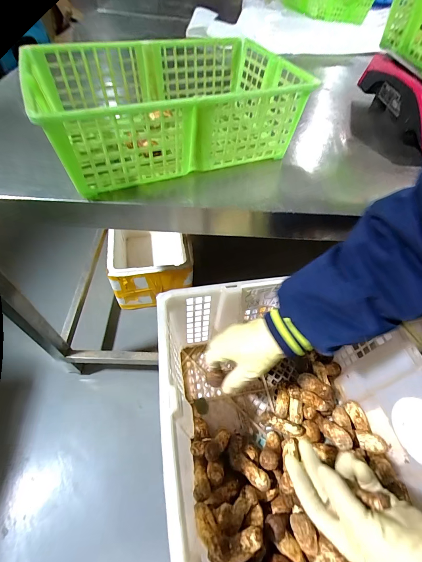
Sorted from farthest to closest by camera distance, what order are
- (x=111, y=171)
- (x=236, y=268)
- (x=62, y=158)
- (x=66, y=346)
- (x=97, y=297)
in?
(x=97, y=297) → (x=66, y=346) → (x=236, y=268) → (x=111, y=171) → (x=62, y=158)

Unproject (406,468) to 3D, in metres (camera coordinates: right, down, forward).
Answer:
(0.284, 0.273, 0.392)

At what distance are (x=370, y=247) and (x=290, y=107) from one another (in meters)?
0.216

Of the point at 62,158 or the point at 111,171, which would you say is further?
the point at 111,171

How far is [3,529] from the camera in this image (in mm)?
700

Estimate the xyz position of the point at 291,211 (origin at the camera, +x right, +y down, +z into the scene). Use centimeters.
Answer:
(11.0, -9.5, 36.7)

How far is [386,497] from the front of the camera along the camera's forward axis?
0.285 m

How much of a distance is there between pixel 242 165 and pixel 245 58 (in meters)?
0.198

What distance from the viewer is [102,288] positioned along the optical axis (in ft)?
3.328

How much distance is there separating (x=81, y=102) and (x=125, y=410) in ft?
2.700

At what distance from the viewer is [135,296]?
101.9cm

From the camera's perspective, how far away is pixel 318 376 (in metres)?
0.480

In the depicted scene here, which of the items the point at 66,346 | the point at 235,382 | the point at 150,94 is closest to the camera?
the point at 235,382

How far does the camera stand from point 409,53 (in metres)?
0.429

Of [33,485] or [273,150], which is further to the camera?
[33,485]

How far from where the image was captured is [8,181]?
35.5cm

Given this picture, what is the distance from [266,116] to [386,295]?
0.884ft

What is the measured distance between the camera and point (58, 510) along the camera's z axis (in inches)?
28.48

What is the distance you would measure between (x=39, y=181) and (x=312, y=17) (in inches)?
43.70

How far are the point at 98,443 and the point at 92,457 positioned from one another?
0.126 ft

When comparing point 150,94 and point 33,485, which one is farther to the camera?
point 33,485

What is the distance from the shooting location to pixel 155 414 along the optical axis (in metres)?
0.865

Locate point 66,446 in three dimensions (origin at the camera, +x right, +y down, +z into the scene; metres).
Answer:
(-0.425, 0.486, 0.792)
